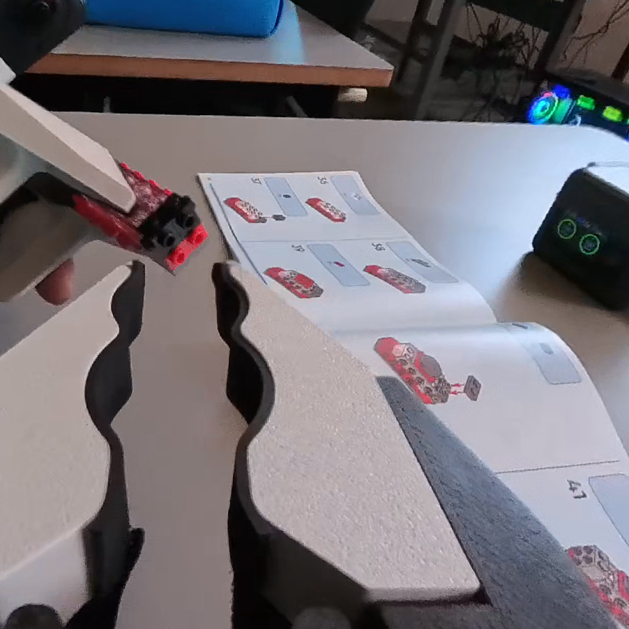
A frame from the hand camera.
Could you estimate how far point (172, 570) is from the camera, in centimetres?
18.1 cm
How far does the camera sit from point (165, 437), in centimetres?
22.2 cm
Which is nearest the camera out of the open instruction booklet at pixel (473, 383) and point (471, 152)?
the open instruction booklet at pixel (473, 383)
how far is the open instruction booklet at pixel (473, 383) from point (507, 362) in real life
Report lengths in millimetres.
23 mm
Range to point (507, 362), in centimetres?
27.6 cm
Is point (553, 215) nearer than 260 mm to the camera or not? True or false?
false
